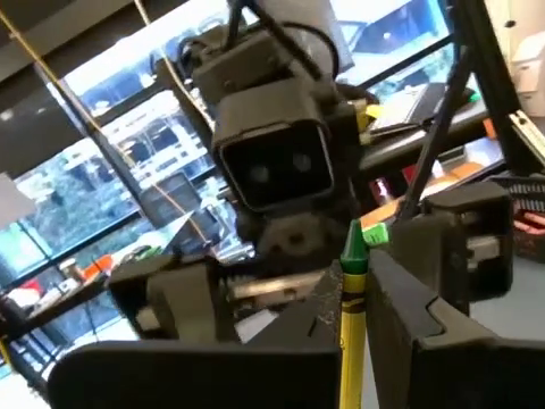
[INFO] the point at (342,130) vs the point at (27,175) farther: the point at (27,175)
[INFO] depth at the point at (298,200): 16.9 cm
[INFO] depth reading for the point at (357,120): 16.1 cm
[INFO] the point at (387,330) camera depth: 6.4 cm
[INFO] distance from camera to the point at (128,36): 286.6 cm
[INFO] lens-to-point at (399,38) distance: 283.0 cm
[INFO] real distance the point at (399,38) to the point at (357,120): 311.4 cm
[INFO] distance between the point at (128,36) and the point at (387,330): 327.1 cm
